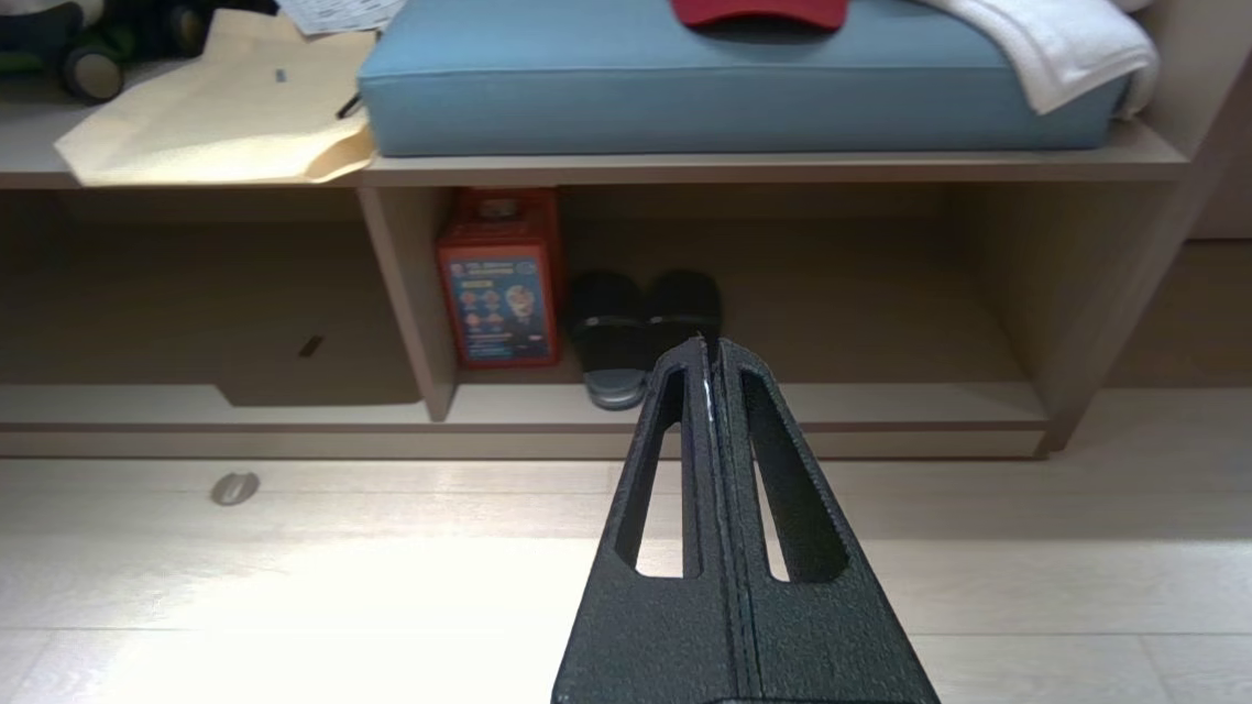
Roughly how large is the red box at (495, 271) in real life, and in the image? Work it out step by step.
True size ~ 20.8 cm
Endpoints: (492, 209), (502, 366)
Size in the image = sqrt((502 - 492)**2 + (366 - 209)**2) = 157 px
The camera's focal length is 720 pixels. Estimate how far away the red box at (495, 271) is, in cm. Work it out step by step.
Distance = focal length * true size / size in the image = 720 * 20.8 / 157 = 95.4 cm
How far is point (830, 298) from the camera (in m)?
1.11
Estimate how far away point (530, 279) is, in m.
0.90
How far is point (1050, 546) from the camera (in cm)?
87.1
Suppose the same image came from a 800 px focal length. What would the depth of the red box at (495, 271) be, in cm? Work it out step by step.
Distance = focal length * true size / size in the image = 800 * 20.8 / 157 = 106.0 cm
